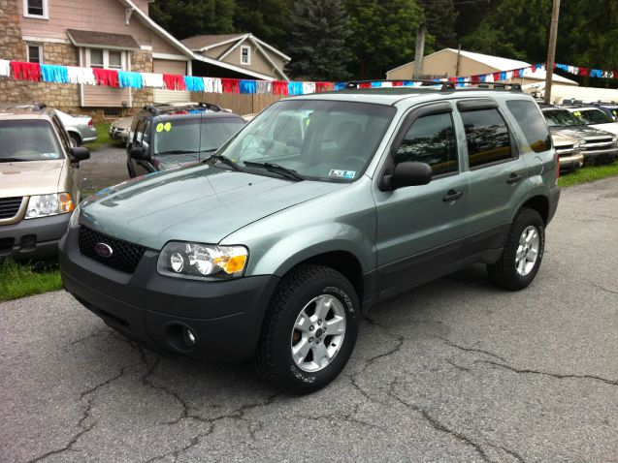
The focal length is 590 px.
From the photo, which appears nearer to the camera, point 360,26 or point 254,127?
point 254,127

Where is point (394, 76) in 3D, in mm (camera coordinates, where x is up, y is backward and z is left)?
(11738, -44276, -6437)

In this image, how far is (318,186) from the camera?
384 cm

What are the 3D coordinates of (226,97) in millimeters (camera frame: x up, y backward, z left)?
(6219, -27191, 3816)

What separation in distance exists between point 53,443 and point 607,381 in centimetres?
342

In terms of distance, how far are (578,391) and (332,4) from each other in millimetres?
47711

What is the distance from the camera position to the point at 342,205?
12.2ft

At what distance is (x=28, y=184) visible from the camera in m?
5.90

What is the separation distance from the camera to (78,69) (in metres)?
13.7

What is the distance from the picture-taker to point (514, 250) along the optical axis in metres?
5.33

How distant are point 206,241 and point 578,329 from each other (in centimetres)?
322

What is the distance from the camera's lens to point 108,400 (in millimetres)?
3540

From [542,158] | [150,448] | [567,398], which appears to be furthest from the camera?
[542,158]

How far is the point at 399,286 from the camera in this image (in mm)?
4273

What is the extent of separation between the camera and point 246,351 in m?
3.30

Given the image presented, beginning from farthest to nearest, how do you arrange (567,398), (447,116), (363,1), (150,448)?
(363,1) > (447,116) > (567,398) > (150,448)

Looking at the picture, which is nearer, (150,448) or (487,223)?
(150,448)

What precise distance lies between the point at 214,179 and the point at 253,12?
53.7m

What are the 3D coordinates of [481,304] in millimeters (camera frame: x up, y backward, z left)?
(-658, -5272, -1550)

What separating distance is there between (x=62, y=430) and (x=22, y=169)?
13.4 ft

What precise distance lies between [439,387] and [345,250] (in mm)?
1071

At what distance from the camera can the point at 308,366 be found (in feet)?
11.9

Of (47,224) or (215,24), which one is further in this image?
(215,24)
